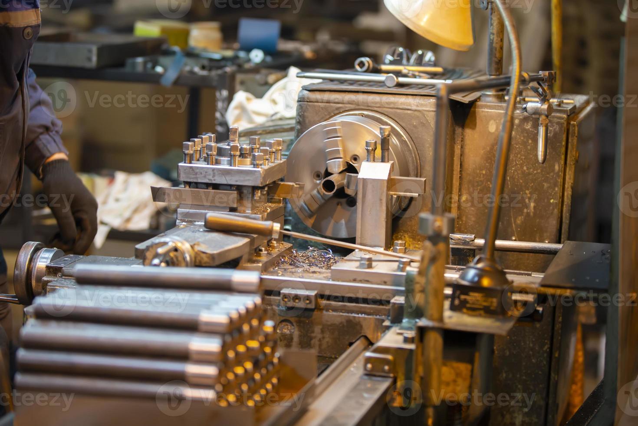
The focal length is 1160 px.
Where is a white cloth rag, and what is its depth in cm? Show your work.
Pixel: (268, 103)
Endpoints: (226, 121), (320, 80)
Apparent span = √((320 - 226)² + (121 - 80)²) = 103 px
Physical span ≈ 25.0 cm
Depth = focal length × physical span / apparent span = 1160 × 25.0 / 103 = 281.6 cm
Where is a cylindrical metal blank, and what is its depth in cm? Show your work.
Pixel: (122, 340)
Endpoints: (20, 333), (223, 348)
Apparent span = √((223 - 20)² + (348 - 333)²) = 204 px
Physical span ≈ 27.8 cm
Depth = focal length × physical span / apparent span = 1160 × 27.8 / 204 = 158.1 cm
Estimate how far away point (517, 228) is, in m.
2.251
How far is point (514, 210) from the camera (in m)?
2.251
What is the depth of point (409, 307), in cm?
183.1
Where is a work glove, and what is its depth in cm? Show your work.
Pixel: (69, 207)
Endpoints: (55, 160), (83, 254)
Apparent span = √((83 - 55)² + (254 - 160)²) = 98 px
Physical span ≈ 22.7 cm
Depth = focal length × physical span / apparent span = 1160 × 22.7 / 98 = 268.7 cm
